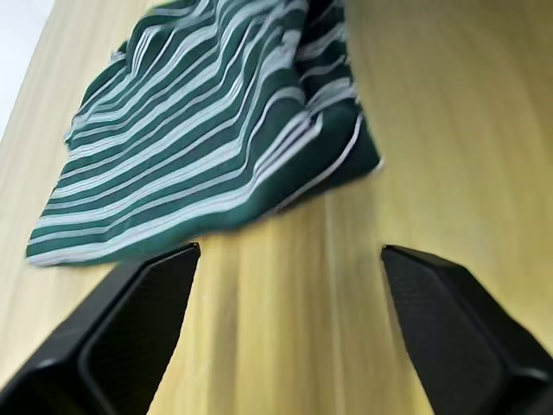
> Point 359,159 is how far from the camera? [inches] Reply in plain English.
The depth of point 359,159 is 4.7 inches.
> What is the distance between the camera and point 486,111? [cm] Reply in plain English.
Seen from the camera, point 486,111 lies at a depth of 10.0 centimeters.
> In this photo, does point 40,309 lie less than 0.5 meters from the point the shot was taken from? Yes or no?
yes
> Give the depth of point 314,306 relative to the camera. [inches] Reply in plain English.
Looking through the camera, point 314,306 is about 4.5 inches away.
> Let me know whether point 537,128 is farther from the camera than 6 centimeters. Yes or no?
yes
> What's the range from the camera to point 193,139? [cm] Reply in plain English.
Point 193,139 is at a depth of 18.4 centimeters.
